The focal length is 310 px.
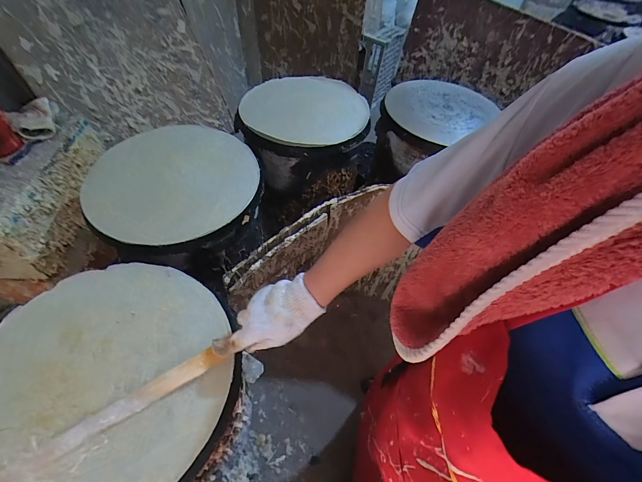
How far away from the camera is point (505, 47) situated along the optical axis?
4.231ft

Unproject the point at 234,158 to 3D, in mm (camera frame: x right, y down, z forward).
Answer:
(-222, -211, 795)

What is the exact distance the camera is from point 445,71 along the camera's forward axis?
4.993ft

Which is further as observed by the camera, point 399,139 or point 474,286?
point 399,139

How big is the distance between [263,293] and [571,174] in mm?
400

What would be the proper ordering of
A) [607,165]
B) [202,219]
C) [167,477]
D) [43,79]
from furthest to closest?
[43,79], [202,219], [167,477], [607,165]

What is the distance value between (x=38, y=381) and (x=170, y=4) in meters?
1.352

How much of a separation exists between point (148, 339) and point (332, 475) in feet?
3.181

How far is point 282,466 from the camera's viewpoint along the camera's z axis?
3.709 feet

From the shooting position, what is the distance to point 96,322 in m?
0.515

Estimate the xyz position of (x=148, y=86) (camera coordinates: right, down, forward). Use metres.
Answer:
(-0.708, -0.634, 1.275)

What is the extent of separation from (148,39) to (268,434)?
160.2cm

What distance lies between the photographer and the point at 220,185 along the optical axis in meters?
0.729

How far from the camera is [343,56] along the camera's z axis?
6.218ft

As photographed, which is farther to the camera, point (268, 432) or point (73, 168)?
point (268, 432)

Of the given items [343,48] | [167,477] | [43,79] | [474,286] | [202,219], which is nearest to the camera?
[474,286]

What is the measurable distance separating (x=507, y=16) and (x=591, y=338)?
60.61 inches

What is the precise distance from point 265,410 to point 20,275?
91.7 cm

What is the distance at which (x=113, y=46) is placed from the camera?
1179mm

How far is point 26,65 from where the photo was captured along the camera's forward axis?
3.453 ft

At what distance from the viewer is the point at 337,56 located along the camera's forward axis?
1.801 metres

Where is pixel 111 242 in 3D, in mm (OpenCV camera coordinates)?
(-435, 2, 645)
